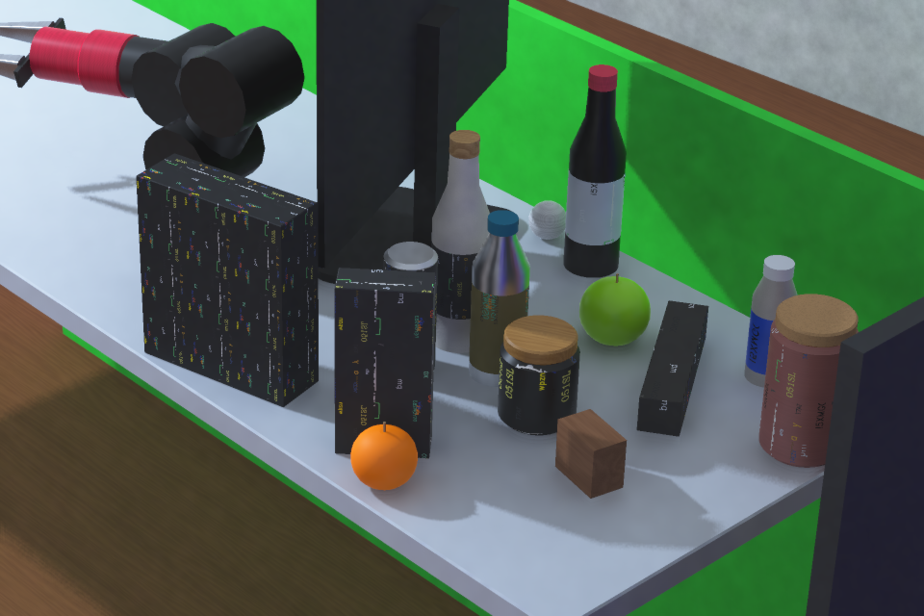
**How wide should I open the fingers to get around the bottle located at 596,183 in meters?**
Around 0.06 m, I'd say.

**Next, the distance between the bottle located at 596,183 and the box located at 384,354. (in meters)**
Looks like 0.41 m.

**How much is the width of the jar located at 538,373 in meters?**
Maybe 0.07 m.

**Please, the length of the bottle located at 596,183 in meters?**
Best guess, 0.24 m.

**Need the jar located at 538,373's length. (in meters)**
I'd say 0.11 m.

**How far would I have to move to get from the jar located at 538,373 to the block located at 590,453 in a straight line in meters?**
Straight line: 0.11 m.

